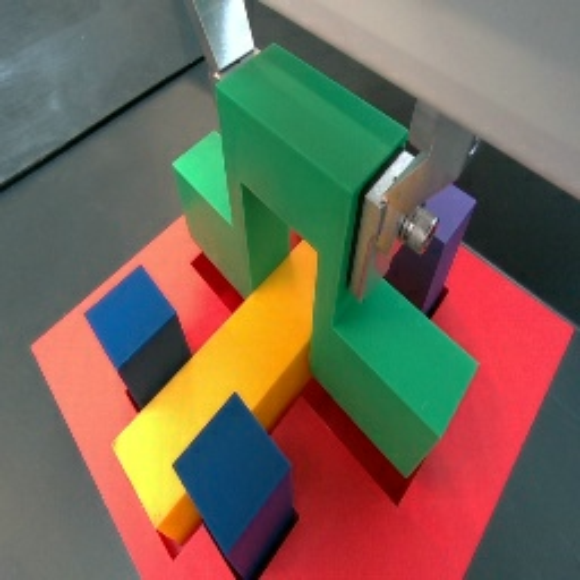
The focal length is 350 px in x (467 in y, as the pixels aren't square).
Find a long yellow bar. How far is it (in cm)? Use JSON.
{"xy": [261, 354], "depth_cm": 17.2}
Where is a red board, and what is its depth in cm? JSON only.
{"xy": [347, 526], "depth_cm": 16.1}
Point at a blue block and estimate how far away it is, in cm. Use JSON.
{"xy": [137, 325], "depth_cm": 15.2}
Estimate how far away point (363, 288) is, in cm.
12.9
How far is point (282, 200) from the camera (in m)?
0.130
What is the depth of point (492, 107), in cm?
6.5
